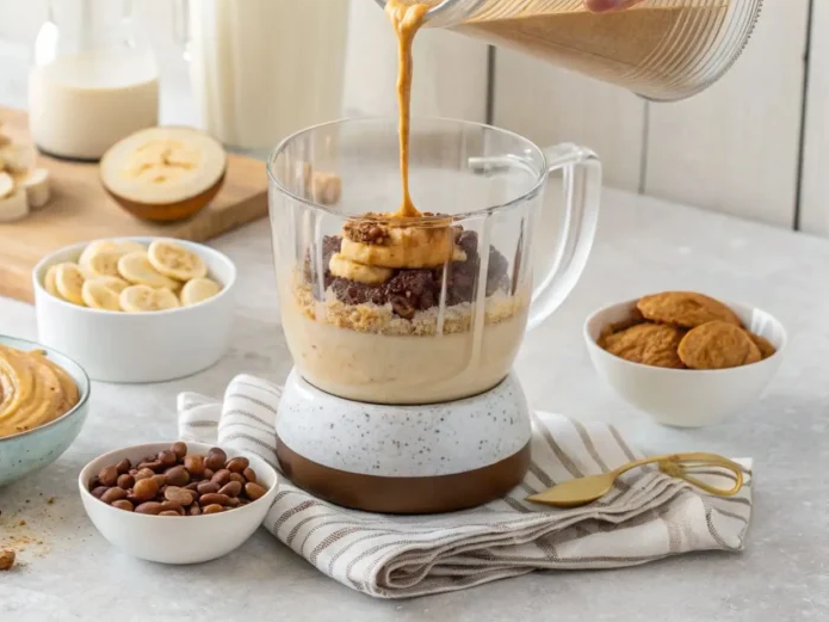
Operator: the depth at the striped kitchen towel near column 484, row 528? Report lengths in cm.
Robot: 115.5 centimetres.
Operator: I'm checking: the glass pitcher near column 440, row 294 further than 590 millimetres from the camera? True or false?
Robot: True.
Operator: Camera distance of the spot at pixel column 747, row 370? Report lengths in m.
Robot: 1.255 metres.
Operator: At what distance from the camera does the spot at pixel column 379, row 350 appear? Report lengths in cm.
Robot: 118.1 centimetres.
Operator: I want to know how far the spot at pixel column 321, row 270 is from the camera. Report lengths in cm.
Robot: 119.6 centimetres.
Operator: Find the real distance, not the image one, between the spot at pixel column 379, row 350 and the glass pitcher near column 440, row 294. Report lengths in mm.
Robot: 40 millimetres.
